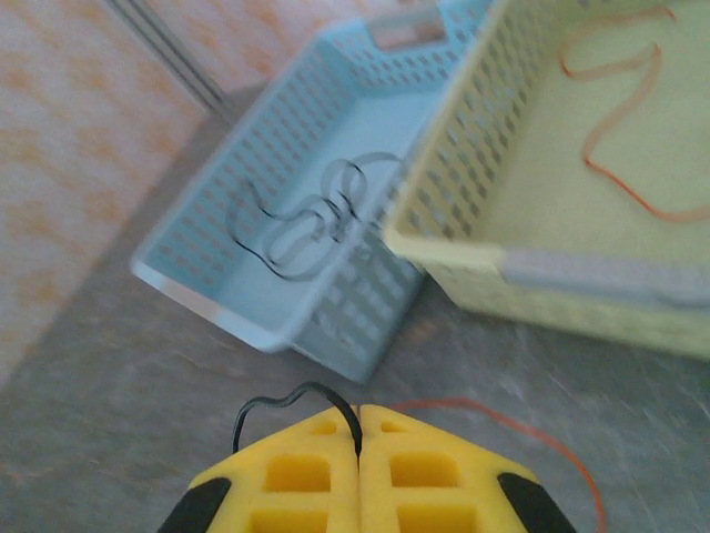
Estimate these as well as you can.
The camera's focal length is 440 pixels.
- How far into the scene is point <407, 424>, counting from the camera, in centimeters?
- around 8.0 cm
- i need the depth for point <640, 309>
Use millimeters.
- around 166 mm
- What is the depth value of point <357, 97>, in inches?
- around 18.1 in
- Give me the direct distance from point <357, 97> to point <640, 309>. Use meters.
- around 0.369 m
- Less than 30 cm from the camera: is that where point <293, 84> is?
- nope
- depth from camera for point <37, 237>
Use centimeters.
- around 58.4 cm
